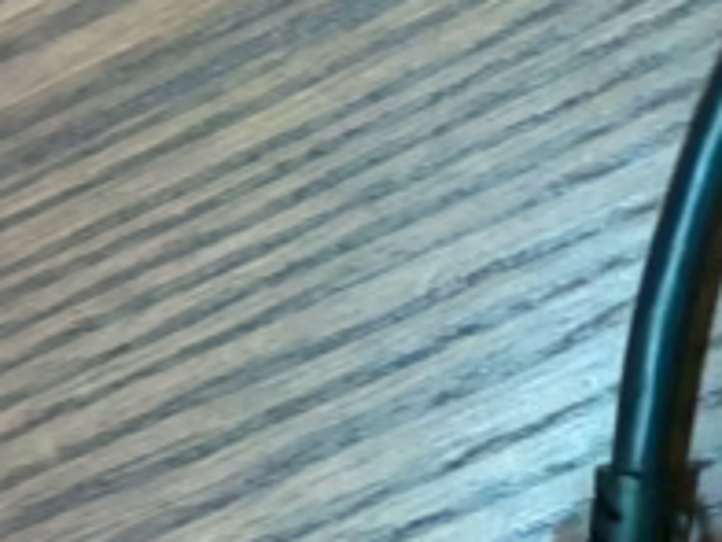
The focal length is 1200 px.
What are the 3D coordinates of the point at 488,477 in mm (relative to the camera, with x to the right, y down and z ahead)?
(11, 18, 106)

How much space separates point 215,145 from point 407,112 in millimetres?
19

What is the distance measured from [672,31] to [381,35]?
2.7 cm

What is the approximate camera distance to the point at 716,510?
9.8 centimetres

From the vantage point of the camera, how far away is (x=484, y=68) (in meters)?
0.108

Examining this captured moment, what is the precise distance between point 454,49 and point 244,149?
0.022 meters

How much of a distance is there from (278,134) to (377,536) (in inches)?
1.50

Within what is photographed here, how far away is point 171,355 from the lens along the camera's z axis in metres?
0.120

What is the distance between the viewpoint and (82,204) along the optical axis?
12.4 centimetres

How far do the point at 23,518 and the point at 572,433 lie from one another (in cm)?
5.4

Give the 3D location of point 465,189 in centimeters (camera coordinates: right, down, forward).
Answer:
(1.0, -0.7, 10.8)

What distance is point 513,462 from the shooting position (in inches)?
4.15

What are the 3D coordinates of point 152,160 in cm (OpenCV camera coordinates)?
(-1.9, -1.1, 12.2)

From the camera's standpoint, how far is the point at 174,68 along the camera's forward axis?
0.121 m

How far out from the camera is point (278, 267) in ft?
0.379

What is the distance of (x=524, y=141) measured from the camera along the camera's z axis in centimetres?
10.6

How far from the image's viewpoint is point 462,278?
10.8 centimetres
